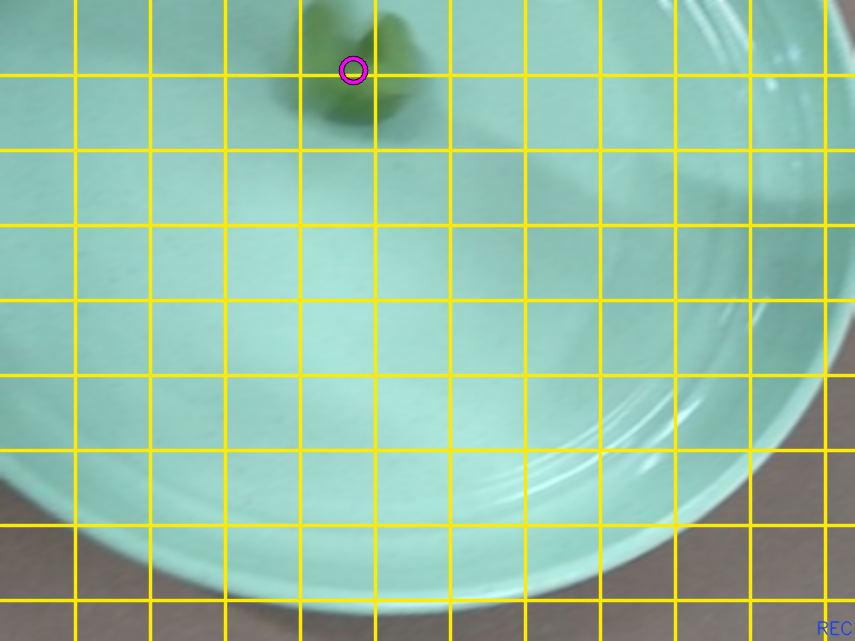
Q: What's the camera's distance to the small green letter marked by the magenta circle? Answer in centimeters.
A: 19.9
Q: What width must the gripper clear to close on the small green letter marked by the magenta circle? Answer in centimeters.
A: 2.8
